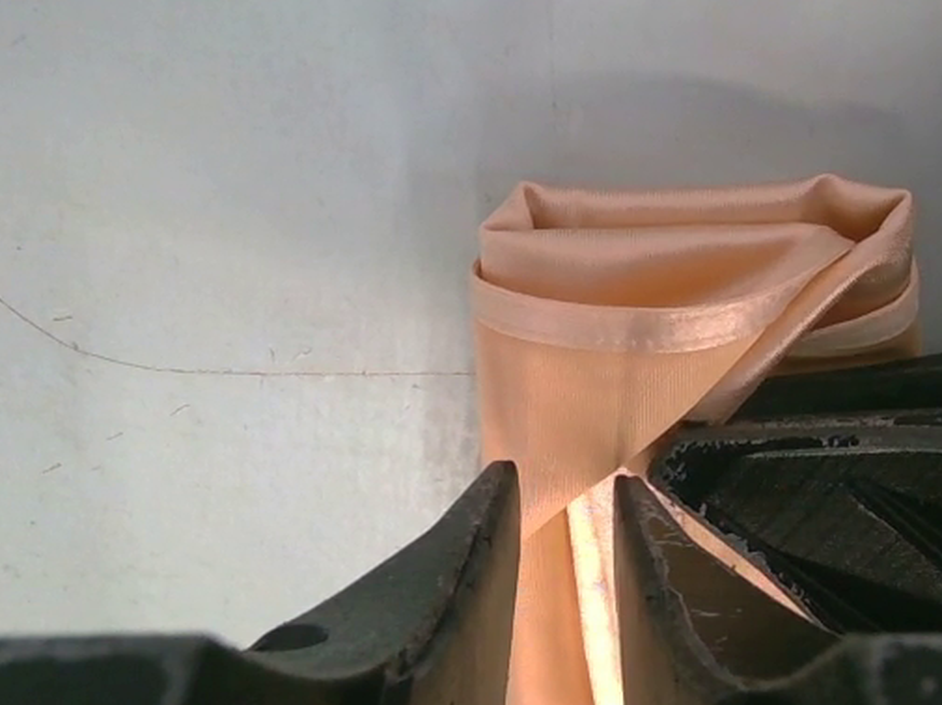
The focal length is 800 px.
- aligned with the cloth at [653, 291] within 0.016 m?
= Nope.
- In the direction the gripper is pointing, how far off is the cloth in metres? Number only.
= 0.025
